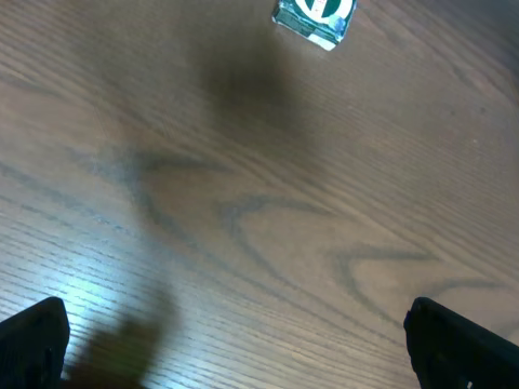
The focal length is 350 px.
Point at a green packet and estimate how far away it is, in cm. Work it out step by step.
Location: (316, 17)
Opposite edges: (282, 25), (348, 25)
Size in the image = 348 - 282 = 66 px
Real size ≈ 5.6 cm
Depth = focal length · real size / size in the image = 350 · 5.6 / 66 = 29.7 cm
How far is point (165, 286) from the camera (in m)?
0.271
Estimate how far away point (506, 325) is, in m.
0.354
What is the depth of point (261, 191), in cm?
29.5
